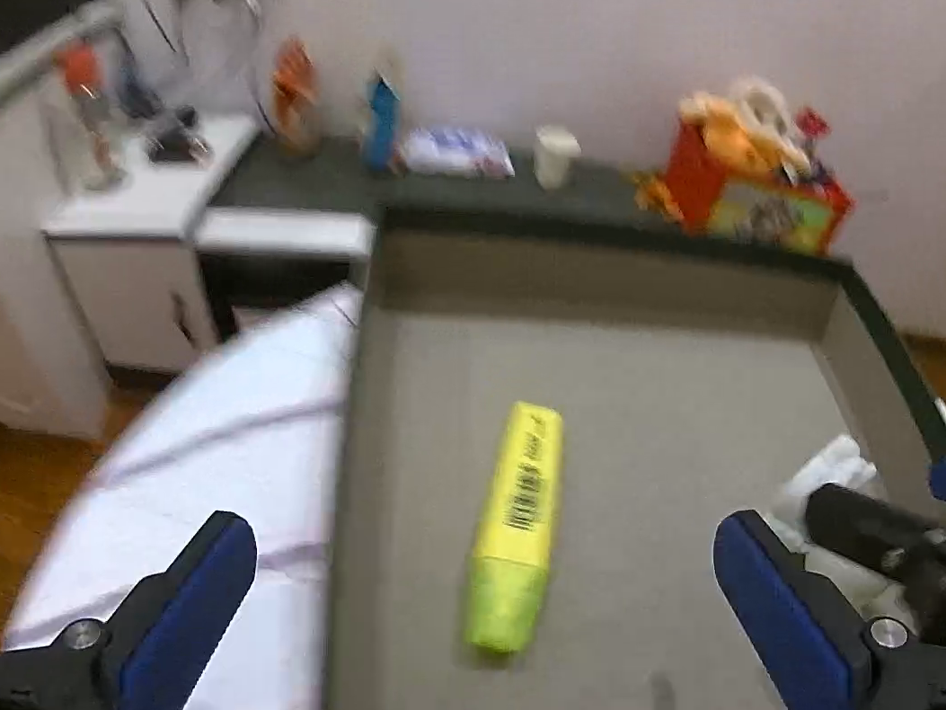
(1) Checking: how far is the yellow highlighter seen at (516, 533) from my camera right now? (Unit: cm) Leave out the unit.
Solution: 19.2
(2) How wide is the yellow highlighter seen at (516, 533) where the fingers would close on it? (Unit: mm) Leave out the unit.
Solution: 27
